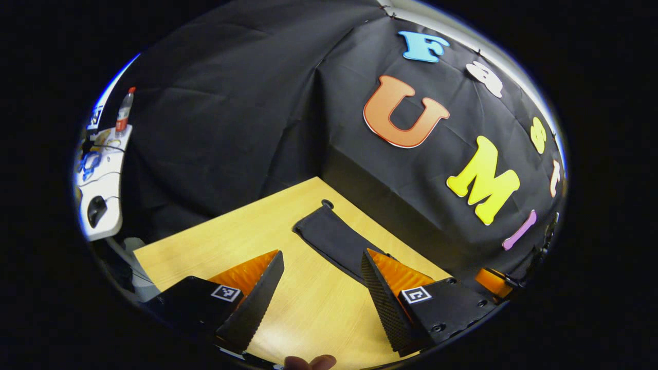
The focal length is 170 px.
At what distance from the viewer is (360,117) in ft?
1.857

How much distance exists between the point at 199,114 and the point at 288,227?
0.534 metres

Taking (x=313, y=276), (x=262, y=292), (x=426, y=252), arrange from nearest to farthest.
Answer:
(x=262, y=292)
(x=313, y=276)
(x=426, y=252)

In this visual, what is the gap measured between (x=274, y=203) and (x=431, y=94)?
71.0cm

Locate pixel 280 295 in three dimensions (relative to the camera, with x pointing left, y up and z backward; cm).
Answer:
(9.2, -23.0, -24.3)

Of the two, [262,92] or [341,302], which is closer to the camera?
[341,302]

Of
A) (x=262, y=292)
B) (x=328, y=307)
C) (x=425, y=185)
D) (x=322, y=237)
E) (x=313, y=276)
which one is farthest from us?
(x=425, y=185)

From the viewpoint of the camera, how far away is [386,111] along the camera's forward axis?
0.522m

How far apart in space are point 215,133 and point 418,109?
29.92 inches

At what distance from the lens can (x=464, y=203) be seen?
1.579 ft

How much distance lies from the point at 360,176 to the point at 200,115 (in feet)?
2.192

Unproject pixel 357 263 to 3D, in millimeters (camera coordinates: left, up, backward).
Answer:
(-82, -240, -418)

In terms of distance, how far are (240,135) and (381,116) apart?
548 mm

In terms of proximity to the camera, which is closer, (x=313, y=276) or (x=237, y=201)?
(x=313, y=276)

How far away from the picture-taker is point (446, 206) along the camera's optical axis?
0.519 meters

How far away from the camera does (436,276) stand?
0.537 metres

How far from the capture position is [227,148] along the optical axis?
0.554 meters

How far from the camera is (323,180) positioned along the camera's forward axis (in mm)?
755

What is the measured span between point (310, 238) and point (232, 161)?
0.498 m

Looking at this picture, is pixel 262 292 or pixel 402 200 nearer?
pixel 262 292

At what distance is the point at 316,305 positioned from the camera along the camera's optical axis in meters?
0.255

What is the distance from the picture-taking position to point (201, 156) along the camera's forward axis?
498 millimetres

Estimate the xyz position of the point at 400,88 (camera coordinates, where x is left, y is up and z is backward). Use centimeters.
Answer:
(-27.2, 43.4, -47.1)
